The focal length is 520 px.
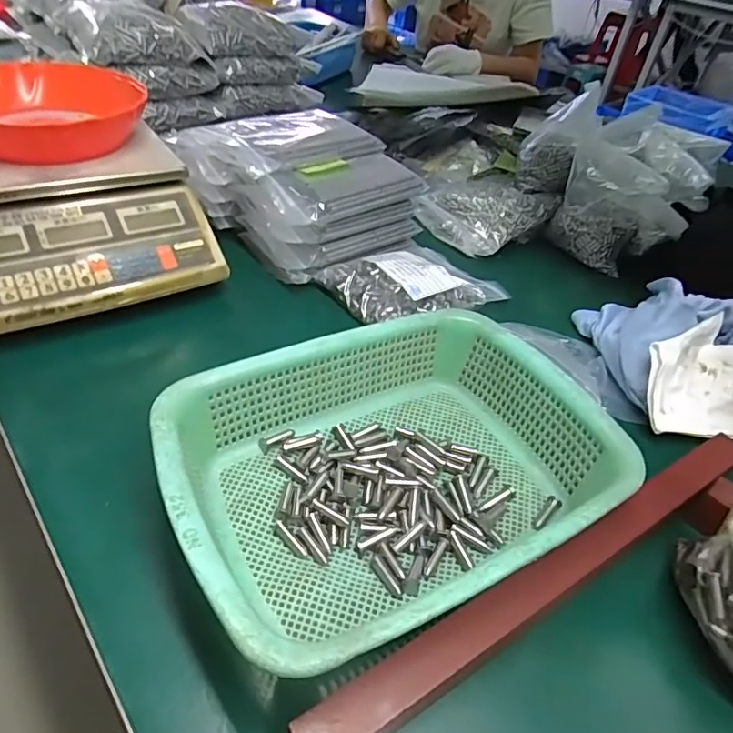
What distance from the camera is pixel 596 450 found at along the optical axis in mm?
382

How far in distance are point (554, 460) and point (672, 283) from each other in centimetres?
21.0

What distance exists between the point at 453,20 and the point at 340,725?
151.9 centimetres

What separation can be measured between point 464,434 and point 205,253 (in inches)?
12.92

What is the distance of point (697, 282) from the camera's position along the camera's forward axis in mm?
607

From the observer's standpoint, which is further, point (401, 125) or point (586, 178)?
point (401, 125)

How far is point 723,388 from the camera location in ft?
1.571

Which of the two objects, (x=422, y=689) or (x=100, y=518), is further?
(x=100, y=518)

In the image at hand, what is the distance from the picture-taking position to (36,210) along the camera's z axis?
505 mm

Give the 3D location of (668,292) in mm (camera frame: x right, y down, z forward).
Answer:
(277, -68, 480)

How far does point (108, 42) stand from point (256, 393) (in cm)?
62.5

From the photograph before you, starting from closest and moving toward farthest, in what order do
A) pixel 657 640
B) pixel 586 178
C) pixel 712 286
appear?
1. pixel 657 640
2. pixel 712 286
3. pixel 586 178

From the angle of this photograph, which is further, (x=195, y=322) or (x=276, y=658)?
(x=195, y=322)

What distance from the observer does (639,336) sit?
49.1 cm

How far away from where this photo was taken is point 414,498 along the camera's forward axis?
15.08 inches

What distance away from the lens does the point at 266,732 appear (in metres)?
0.282

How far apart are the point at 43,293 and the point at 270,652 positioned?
40.5cm

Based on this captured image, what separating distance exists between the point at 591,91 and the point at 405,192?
0.912 feet

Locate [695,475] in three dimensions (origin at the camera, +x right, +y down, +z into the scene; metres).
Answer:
(0.250, 0.083, 0.398)

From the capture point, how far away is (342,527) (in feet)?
1.222

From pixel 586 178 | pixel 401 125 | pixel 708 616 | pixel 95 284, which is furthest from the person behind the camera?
pixel 401 125

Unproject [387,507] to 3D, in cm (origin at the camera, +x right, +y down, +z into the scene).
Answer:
(1.5, 10.1, 37.8)

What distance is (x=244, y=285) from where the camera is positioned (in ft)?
1.962
